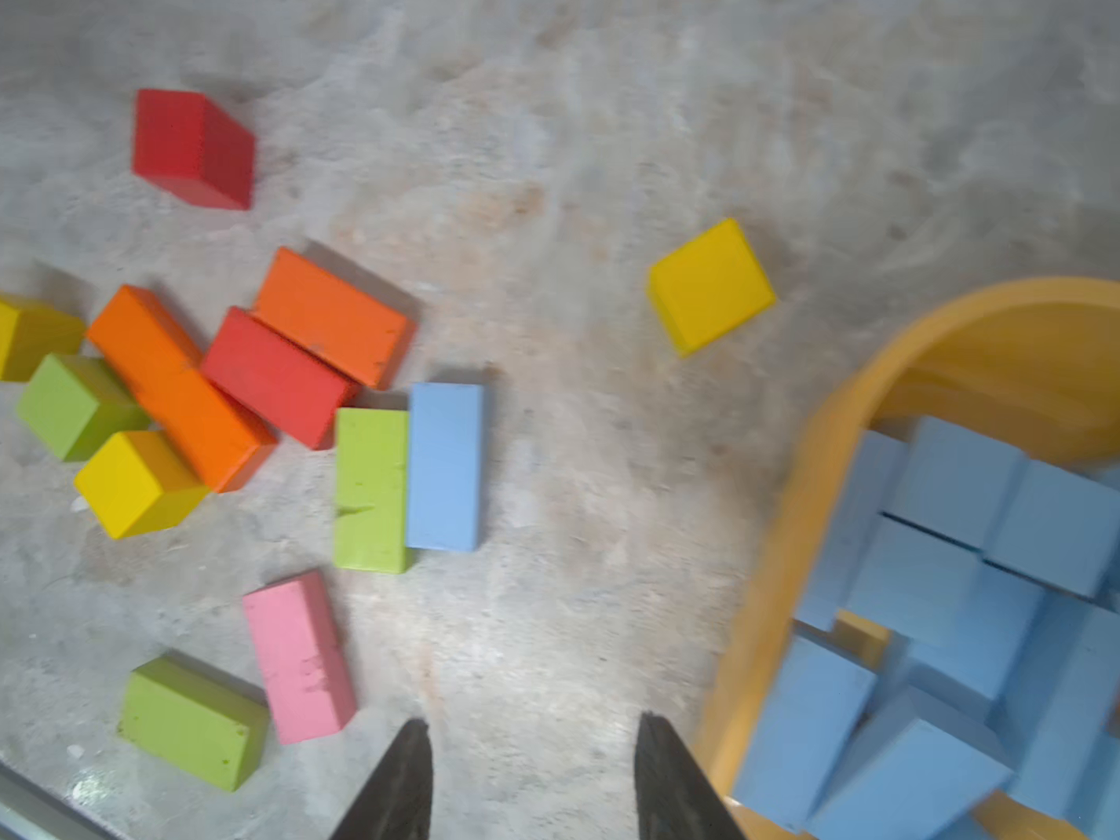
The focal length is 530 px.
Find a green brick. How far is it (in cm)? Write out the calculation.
Location: (370, 488)
Endpoints: (335, 491), (406, 491)
Apparent size = 406 - 335 = 71 px
Real size ≈ 2.9 cm
Distance from the camera = focal length * real size / apparent size = 530 * 2.9 / 71 = 21.6 cm
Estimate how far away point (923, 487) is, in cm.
16.1
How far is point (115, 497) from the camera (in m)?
0.211
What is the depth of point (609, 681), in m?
0.210
